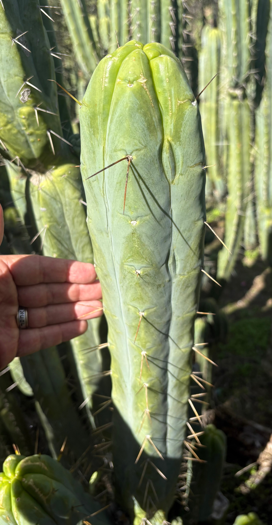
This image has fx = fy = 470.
Comparing how far the spot at pixel (x=145, y=413) and the cactus cutting @ (x=146, y=250) are from the camera, the nearer is the cactus cutting @ (x=146, y=250).
From the cactus cutting @ (x=146, y=250) to the spot at pixel (x=163, y=433) it is 221 mm.
From the look of it, the spot at pixel (x=149, y=344) is 456 mm from the camera.
The spot at pixel (x=22, y=58) is at a depth of 477 mm.
In camera coordinates, the spot at pixel (x=163, y=433) has a depth of 511 mm.
distance from the spot at pixel (x=22, y=58) to the spot at pixel (x=149, y=344) is roughly 315 mm
